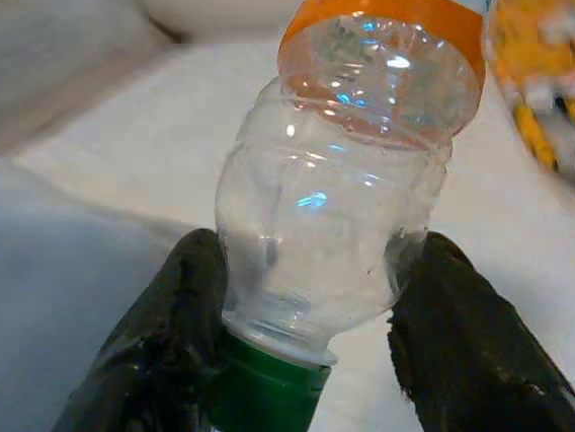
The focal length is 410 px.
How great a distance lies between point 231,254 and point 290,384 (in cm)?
3.0

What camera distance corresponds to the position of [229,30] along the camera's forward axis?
930 mm

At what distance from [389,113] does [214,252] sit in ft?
0.153

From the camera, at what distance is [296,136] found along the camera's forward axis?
3.36 inches

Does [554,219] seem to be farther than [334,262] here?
Yes

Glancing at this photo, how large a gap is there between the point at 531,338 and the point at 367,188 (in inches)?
1.49

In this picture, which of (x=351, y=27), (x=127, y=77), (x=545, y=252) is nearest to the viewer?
(x=351, y=27)

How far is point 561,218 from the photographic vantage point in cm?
28.8

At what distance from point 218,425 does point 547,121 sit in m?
0.358

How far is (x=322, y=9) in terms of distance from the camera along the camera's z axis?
0.282 ft

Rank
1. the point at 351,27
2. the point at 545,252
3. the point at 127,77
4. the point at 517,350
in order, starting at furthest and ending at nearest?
the point at 127,77 > the point at 545,252 > the point at 351,27 > the point at 517,350

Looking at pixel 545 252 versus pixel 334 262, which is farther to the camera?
pixel 545 252

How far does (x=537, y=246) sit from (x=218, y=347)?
0.260m

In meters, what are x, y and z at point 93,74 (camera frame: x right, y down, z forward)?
(-0.421, -0.307, 0.879)

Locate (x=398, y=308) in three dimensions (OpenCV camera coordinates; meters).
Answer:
(0.025, 0.021, 0.092)

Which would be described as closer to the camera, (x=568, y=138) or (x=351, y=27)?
(x=351, y=27)

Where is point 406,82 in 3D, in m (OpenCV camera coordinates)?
(0.023, -0.026, 0.082)

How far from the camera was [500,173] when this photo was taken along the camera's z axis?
1.113 feet

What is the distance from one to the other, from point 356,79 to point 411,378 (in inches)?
2.38

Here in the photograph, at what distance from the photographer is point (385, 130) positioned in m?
0.082

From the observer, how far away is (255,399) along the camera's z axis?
0.276 ft

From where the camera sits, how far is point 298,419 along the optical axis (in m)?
0.087

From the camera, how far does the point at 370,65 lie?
82 mm
